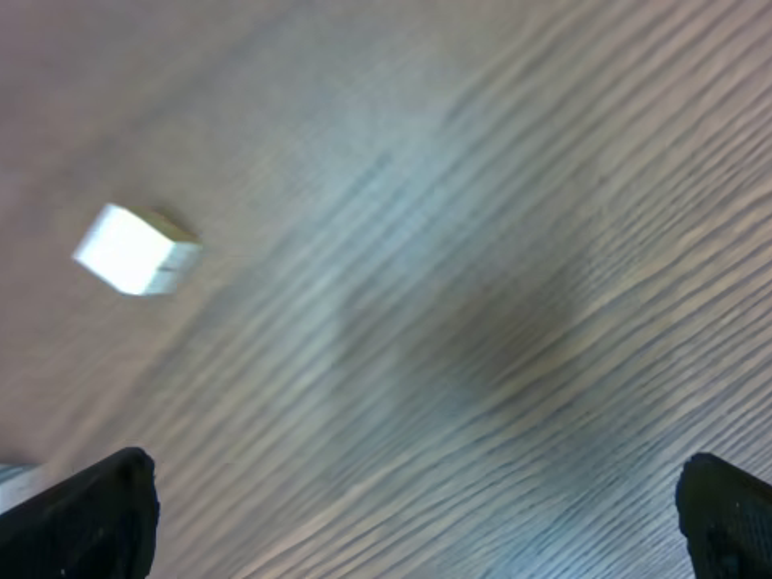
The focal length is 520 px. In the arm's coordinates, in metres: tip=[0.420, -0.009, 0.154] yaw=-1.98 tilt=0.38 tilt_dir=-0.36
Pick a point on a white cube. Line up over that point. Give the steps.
White cube: at (139, 251)
Going straight down, the gripper lands at: (437, 342)
Offset right in the picture ~ -0.134 m
Offset up in the picture ~ 0.043 m
Picture right, in the arm's axes = (cos(yaw), sin(yaw)) = (cos(-1.98), sin(-1.98)) = (-0.398, -0.917)
Picture up, in the arm's axes = (-sin(yaw), cos(yaw)) = (0.917, -0.398)
Move = offset right * picture right + offset up * picture up = -0.134 * (-0.398, -0.917) + 0.043 * (0.917, -0.398) = (0.093, 0.106) m
Goal = tip + move = (0.420, -0.009) + (0.093, 0.106) = (0.513, 0.097) m
Distance to move = sqrt(0.093**2 + 0.106**2) = 0.141 m
Lined up already (within 0.02 m)? 0.141 >= 0.02, so no
